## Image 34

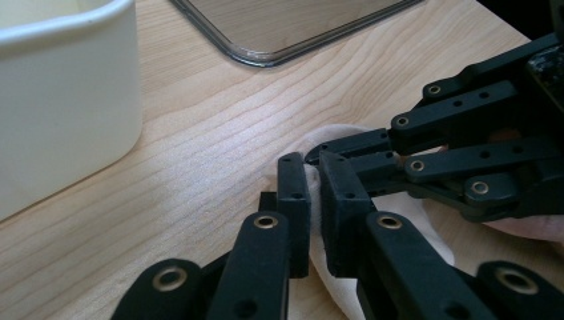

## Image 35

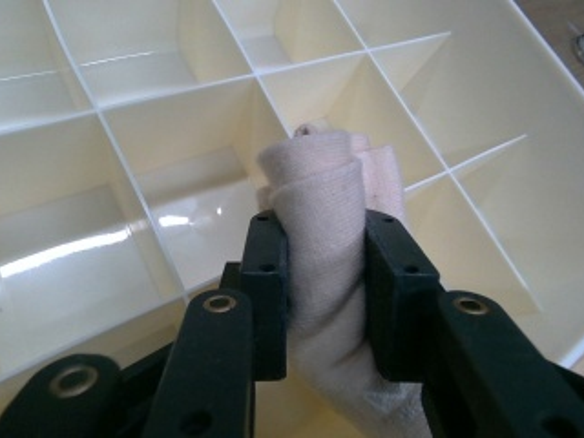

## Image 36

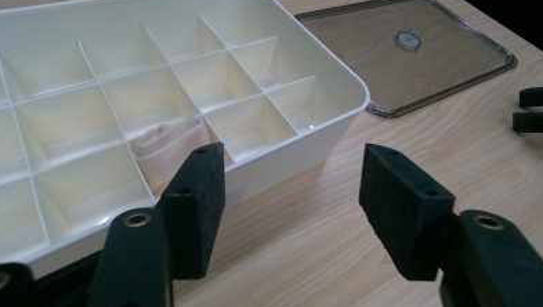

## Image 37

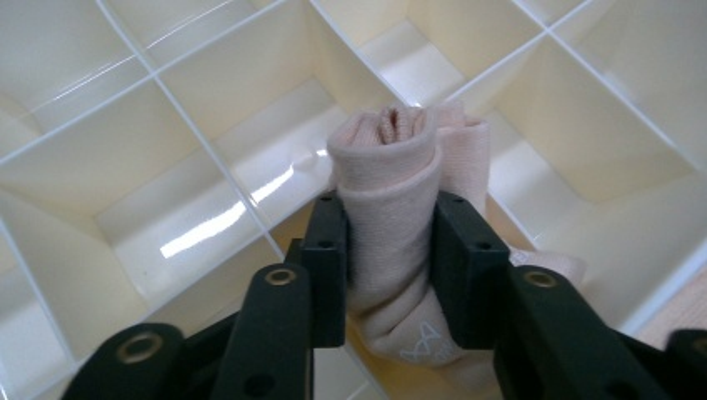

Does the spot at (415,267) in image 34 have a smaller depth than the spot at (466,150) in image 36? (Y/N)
Y
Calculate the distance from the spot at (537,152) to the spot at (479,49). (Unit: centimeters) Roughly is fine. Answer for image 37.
5 centimeters
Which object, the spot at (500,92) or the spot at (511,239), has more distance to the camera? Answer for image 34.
The spot at (511,239)
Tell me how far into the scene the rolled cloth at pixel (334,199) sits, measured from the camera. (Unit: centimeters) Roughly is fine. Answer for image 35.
9 centimeters
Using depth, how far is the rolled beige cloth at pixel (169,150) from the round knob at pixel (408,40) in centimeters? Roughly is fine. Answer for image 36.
38 centimeters
